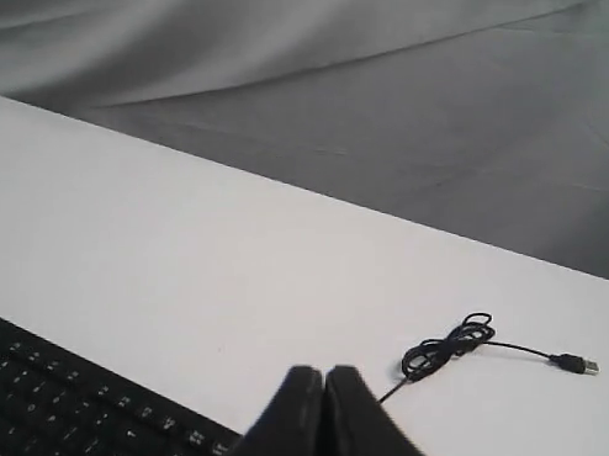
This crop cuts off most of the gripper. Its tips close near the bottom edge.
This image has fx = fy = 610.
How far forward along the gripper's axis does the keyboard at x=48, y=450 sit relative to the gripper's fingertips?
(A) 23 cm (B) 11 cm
(A)
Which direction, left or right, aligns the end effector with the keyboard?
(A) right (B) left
(B)
